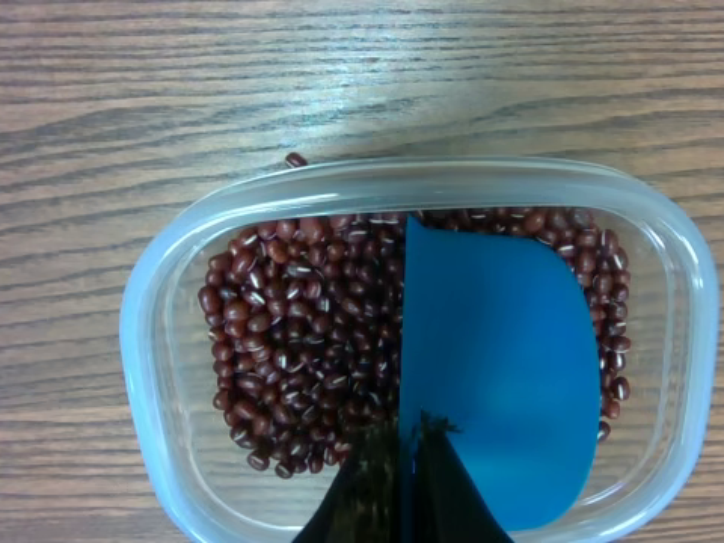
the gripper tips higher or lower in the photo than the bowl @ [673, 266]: Lower
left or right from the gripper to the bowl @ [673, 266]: Right
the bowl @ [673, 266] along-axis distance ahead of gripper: 50 mm
